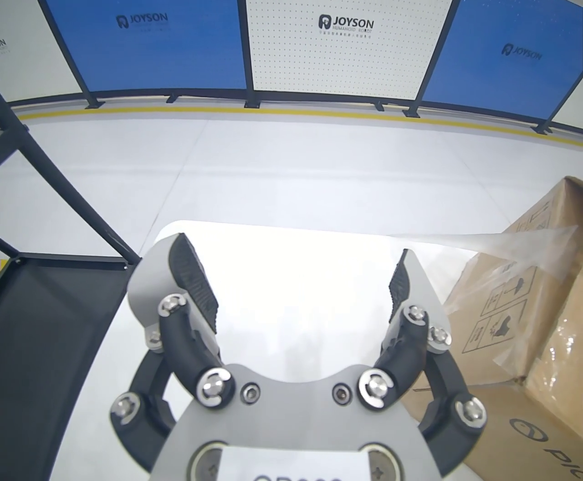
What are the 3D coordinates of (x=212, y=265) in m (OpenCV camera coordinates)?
(-0.119, 0.035, 0.303)

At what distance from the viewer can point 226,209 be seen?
118.6 centimetres

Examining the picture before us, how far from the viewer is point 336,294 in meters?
0.29

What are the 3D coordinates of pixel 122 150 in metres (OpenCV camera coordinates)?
(-1.222, -0.637, 1.461)

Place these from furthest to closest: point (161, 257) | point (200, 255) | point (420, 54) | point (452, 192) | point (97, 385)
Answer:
1. point (420, 54)
2. point (452, 192)
3. point (200, 255)
4. point (97, 385)
5. point (161, 257)

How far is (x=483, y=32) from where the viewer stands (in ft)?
4.81

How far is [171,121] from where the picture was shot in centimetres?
171.0

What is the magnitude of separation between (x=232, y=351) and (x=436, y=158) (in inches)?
75.95

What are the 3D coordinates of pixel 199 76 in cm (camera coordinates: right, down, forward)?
(-79.5, -134.6, 170.8)

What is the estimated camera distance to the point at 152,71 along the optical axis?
1.65 metres

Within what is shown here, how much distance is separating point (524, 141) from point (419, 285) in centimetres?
297.9

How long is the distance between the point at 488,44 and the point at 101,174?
3.02 metres

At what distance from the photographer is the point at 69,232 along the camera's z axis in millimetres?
1036

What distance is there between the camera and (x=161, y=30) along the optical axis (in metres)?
1.44

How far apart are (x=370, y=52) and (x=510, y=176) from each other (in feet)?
4.78

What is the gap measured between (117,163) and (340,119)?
171.9 centimetres

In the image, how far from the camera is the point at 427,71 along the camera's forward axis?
5.673 feet

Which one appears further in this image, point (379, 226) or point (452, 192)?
point (452, 192)

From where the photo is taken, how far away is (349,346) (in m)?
0.25

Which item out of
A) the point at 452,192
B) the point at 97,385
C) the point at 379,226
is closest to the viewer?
the point at 97,385

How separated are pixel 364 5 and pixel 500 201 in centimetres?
165.7

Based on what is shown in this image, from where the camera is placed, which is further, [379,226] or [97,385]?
[379,226]

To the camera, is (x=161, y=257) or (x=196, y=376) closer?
(x=196, y=376)
